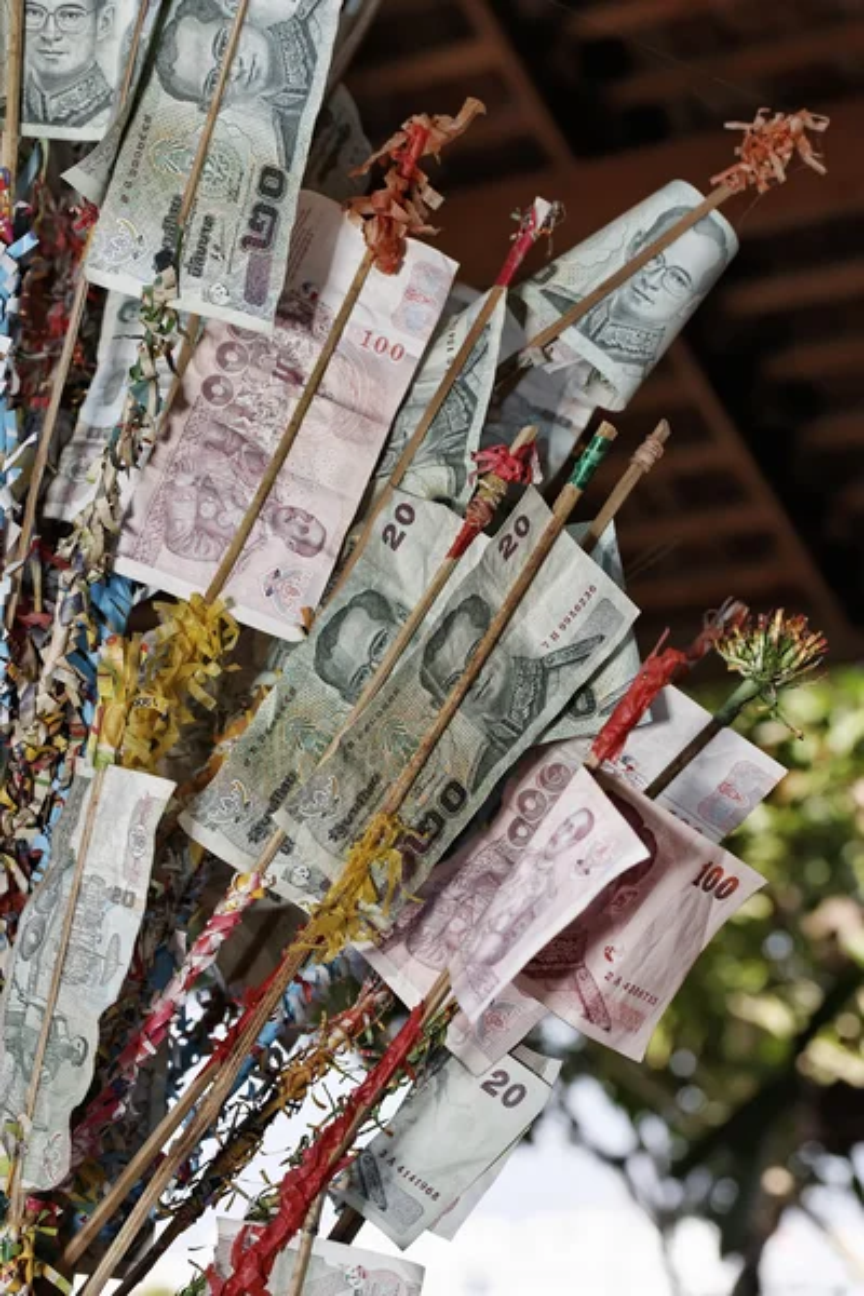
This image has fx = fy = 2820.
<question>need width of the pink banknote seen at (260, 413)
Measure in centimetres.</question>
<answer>7.5 centimetres.</answer>
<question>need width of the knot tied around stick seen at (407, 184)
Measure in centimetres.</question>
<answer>3.1 centimetres.</answer>
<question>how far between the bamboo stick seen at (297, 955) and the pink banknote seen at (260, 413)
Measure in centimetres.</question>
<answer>19.7 centimetres.</answer>
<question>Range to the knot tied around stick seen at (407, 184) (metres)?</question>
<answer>0.995 metres.</answer>
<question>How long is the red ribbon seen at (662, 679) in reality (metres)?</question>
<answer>0.071 metres.</answer>
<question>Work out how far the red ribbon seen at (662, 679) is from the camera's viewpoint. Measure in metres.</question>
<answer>0.937 metres.</answer>
